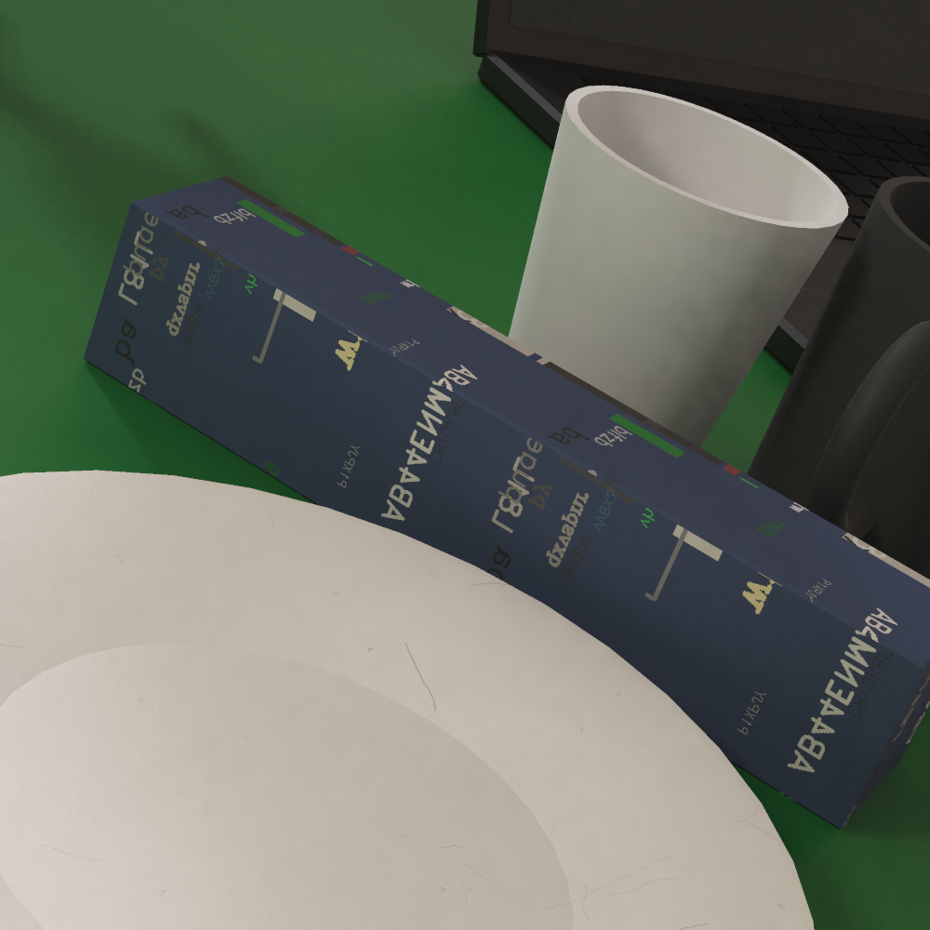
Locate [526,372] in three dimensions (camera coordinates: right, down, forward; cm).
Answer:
(1.4, -2.0, 51.2)

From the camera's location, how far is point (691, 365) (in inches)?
21.60

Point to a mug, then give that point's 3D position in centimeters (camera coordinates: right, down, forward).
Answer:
[833,371], at (8.9, -2.3, 56.1)

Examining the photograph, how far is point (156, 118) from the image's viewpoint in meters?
0.69

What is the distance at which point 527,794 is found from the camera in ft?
1.44

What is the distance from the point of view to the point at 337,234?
65.6cm

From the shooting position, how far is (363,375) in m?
0.50

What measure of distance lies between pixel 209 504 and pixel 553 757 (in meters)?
0.09

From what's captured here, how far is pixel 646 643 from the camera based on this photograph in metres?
0.49

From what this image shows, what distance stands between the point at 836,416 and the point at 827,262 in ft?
0.64

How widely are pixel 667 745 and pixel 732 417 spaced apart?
7.99 inches

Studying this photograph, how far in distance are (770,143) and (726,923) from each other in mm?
237

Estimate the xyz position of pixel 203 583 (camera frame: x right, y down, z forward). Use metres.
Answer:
(-0.052, 0.023, 0.456)

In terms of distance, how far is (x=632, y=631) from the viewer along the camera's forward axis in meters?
0.49

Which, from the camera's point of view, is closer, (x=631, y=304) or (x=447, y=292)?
(x=631, y=304)

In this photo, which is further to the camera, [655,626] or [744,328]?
[744,328]

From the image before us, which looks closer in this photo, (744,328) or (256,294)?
(256,294)

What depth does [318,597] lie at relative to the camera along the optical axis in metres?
0.46
